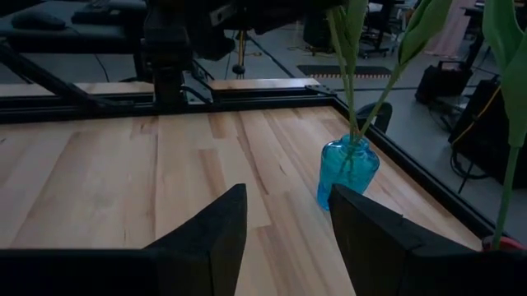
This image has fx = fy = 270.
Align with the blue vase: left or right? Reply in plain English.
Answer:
My answer: right.
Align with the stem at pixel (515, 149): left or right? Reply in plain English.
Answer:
My answer: right.
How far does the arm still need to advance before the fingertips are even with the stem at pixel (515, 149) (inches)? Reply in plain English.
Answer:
2.5 inches ahead.
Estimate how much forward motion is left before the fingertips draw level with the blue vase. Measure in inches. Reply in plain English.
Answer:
The blue vase is 7.4 inches ahead.
